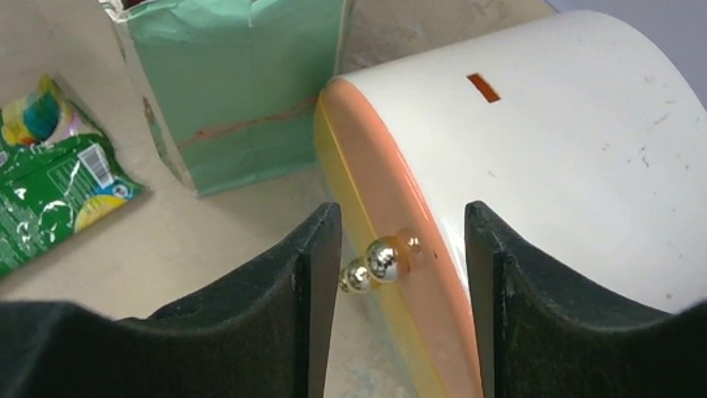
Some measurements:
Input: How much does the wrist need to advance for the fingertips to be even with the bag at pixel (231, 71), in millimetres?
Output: 123
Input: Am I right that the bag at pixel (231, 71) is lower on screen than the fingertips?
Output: no
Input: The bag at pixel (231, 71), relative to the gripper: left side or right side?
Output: left
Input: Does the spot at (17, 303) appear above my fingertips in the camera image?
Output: no
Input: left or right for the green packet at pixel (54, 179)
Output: left
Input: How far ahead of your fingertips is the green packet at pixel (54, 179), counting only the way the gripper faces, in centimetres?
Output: 15.8
